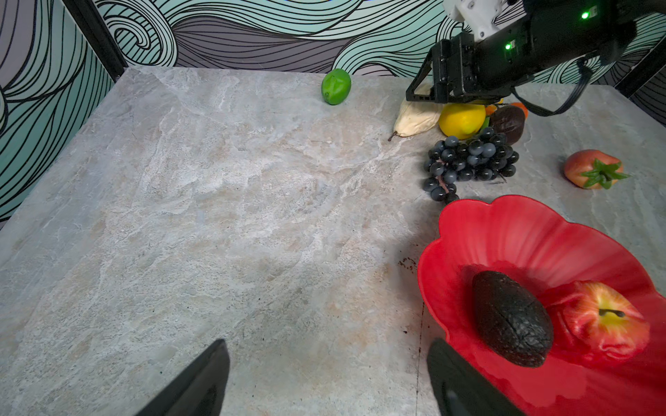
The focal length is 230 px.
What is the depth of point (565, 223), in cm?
27.0
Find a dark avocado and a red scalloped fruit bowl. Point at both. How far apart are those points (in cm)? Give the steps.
Dark avocado: at (514, 325), depth ≈ 20.1 cm
Red scalloped fruit bowl: at (510, 236), depth ≈ 28.7 cm
Difference in the image plane ≈ 9.0 cm
Depth difference = 28.7 - 20.1 = 8.6 cm
Distance = √(difference in the image plane² + depth difference²) = √(9.0² + 8.6²) = 12.4 cm
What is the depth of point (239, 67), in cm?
51.7
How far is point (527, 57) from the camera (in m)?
0.242
